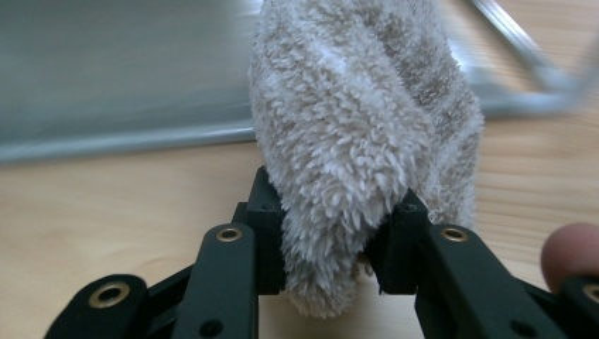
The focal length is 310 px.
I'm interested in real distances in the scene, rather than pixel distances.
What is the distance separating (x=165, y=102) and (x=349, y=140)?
0.14 meters

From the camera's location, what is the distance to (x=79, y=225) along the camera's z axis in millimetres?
135

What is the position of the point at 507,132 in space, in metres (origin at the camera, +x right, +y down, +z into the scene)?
(0.109, -0.019, 0.158)

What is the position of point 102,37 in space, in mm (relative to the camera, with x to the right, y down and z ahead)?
(-145, -97, 225)

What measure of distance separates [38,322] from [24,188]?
69mm

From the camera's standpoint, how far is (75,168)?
0.503ft

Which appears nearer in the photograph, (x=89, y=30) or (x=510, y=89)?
(x=510, y=89)

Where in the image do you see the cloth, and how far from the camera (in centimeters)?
[359, 120], 7.7 centimeters

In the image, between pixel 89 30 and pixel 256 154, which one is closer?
pixel 256 154

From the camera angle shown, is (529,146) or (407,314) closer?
(407,314)

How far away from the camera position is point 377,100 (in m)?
0.08

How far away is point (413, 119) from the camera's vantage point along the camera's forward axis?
82mm

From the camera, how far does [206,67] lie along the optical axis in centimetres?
19.9

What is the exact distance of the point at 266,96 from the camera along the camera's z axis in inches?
3.37

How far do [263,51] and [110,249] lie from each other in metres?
0.10

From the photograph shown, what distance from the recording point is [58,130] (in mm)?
170

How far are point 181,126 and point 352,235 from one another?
0.418 feet

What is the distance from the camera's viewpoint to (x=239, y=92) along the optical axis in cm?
18.3
